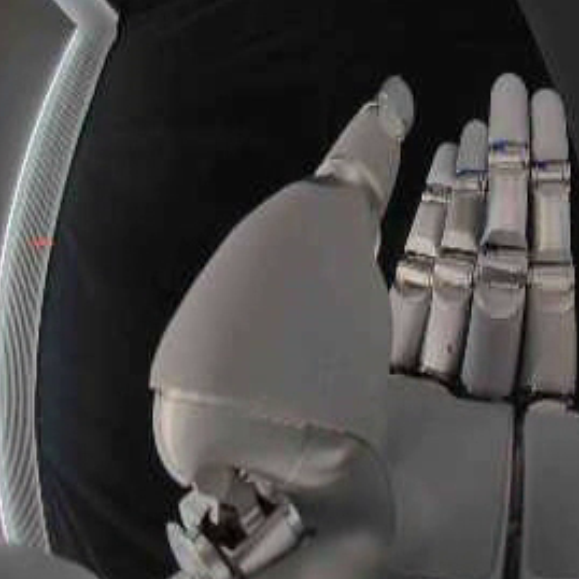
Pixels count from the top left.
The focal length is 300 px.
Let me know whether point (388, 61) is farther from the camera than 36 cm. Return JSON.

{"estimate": true}

